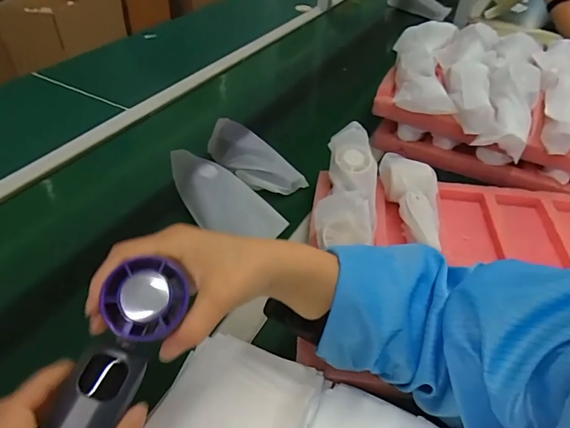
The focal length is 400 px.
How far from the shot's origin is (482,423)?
31.9 centimetres

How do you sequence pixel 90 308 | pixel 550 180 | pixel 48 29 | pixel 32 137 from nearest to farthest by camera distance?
1. pixel 90 308
2. pixel 550 180
3. pixel 32 137
4. pixel 48 29

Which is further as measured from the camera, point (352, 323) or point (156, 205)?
point (156, 205)

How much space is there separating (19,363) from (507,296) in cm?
50.2

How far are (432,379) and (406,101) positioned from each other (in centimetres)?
42.1

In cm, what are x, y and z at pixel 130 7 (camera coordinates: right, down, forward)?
(-88.3, -118.0, 232.0)

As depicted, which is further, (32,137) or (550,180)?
(32,137)

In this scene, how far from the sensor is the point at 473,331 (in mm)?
304

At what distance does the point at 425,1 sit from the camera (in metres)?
1.26

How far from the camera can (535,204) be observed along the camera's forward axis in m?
0.60

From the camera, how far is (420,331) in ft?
1.17

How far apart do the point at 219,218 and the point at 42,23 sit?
1.77 meters

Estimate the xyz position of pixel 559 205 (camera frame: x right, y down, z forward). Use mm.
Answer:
(409, -13, 604)

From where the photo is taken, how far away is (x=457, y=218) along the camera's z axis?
0.59 meters

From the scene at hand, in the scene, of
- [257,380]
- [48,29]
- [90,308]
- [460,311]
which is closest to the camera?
[90,308]

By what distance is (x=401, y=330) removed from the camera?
0.33m

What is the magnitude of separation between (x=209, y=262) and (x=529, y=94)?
593 mm

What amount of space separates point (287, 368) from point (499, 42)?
70.9cm

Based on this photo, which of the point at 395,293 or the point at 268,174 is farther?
the point at 268,174

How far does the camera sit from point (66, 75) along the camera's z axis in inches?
32.72

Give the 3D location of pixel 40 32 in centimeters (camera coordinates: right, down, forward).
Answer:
(-108.2, -80.5, 179.4)

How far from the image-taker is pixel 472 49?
0.72 meters

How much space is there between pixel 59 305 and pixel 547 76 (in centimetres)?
79.4
